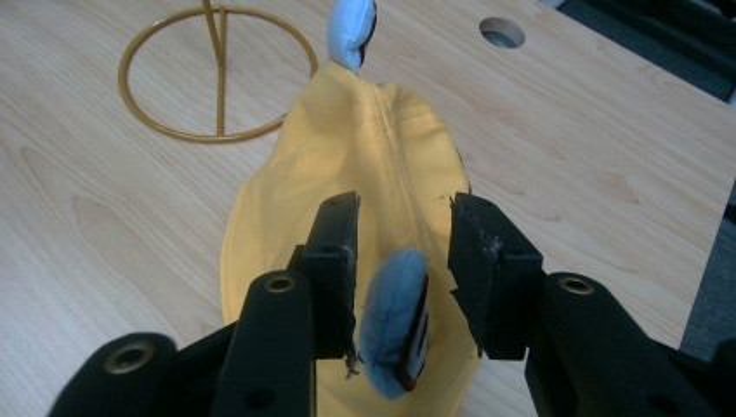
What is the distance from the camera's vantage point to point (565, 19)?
419mm

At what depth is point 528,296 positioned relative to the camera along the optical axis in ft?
0.248

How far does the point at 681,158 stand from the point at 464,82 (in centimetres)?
20.8

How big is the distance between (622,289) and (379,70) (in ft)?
0.866

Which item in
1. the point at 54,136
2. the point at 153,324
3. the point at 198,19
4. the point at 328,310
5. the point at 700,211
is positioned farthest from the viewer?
the point at 198,19

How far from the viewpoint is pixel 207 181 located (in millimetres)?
271

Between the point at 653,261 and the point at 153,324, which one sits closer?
the point at 153,324

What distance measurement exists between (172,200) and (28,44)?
0.200 m

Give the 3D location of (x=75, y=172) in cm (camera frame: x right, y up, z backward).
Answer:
(-20.4, 2.5, -26.1)

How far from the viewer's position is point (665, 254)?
0.947ft

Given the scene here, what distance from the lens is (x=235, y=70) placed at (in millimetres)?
324

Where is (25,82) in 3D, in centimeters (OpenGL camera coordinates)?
(-26.6, 9.8, -29.1)

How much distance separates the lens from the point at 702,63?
4.698ft

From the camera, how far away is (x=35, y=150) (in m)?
0.266

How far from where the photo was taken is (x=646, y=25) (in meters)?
1.508

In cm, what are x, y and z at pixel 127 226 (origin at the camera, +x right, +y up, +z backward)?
(-15.8, -1.2, -24.8)

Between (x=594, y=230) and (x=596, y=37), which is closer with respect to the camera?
(x=594, y=230)

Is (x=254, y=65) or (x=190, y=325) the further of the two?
(x=254, y=65)

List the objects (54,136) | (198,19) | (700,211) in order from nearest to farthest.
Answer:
(54,136) → (700,211) → (198,19)

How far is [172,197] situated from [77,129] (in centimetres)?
9.6

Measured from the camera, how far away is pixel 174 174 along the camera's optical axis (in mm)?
270

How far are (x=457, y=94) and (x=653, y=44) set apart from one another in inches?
63.28

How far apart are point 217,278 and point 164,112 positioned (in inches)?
5.80
